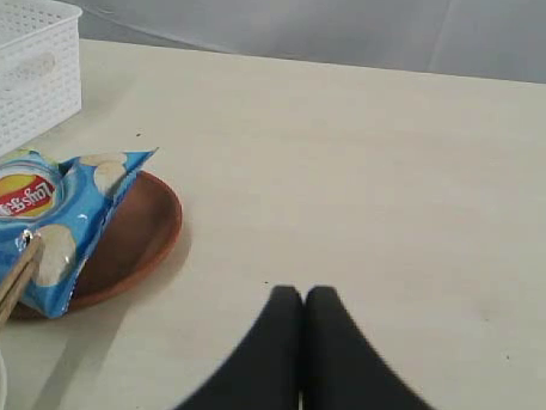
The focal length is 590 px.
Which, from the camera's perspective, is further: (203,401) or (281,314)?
(281,314)

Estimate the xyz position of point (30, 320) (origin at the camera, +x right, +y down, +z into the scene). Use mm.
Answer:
(-141, 67, 352)

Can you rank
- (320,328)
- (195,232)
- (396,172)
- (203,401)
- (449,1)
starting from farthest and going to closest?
(449,1), (396,172), (195,232), (320,328), (203,401)

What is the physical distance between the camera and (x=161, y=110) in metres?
0.564

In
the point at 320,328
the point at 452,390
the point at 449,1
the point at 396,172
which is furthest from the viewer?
the point at 449,1

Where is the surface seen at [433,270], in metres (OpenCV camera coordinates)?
(0.108, 0.044, 0.399)

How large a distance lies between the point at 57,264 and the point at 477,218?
0.298 m

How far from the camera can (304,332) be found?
97 millimetres

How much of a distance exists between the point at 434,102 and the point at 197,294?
354 mm

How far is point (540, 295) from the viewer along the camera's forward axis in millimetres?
384

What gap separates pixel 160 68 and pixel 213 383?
59.5 centimetres

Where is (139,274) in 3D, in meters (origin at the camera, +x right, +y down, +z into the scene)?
(-0.082, 0.042, 0.367)

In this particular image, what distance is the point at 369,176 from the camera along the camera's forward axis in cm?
48.7

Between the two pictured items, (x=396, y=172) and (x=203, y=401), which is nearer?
(x=203, y=401)

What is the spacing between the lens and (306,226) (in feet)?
1.413

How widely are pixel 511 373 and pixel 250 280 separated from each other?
16.3 cm

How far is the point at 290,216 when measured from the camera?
439 mm

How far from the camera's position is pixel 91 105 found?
0.565 metres

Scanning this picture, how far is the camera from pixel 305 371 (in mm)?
98

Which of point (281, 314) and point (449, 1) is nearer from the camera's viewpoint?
point (281, 314)

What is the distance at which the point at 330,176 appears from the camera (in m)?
0.485

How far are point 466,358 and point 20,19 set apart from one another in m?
0.462

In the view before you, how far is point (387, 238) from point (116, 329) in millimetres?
194
